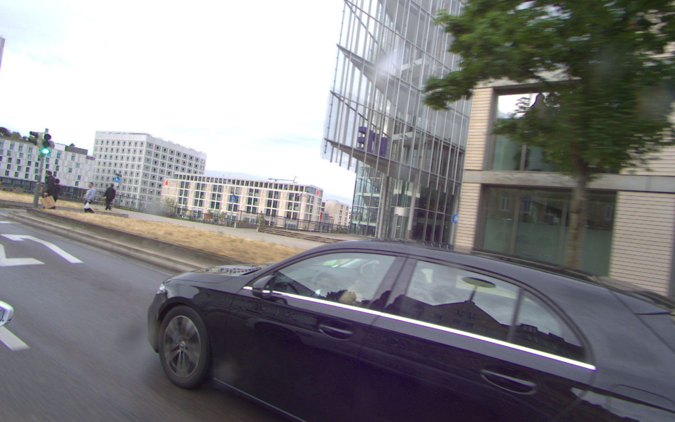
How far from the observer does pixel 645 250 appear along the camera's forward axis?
10829 millimetres

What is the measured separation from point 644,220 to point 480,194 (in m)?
4.96

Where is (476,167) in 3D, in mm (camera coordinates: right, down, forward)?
(5364, -2004, 13575)

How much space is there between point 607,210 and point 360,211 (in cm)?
3207

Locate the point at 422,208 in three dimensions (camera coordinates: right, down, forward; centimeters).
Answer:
(880, -127, 3668)

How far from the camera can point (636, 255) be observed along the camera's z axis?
10.9 metres

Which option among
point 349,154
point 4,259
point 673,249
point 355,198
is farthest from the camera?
point 355,198

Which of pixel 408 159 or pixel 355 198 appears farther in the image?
pixel 355 198

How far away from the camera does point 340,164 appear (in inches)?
1181

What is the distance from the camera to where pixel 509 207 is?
48.7ft

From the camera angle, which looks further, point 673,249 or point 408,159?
point 408,159

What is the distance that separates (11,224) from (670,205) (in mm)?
20499

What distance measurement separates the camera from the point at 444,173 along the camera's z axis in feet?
125

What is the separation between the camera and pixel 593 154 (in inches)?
267

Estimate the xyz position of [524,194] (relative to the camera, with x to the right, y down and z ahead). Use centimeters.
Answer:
(794, -106, 1489)

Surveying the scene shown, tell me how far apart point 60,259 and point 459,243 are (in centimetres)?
1227

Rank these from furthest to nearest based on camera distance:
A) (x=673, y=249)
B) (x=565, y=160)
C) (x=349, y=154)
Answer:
(x=349, y=154) > (x=673, y=249) > (x=565, y=160)

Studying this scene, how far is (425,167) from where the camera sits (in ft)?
119

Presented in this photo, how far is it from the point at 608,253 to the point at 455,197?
2856 cm

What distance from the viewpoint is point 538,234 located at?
1269 cm

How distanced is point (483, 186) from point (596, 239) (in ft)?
13.2

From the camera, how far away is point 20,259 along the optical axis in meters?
6.38

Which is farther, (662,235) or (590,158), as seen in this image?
(662,235)
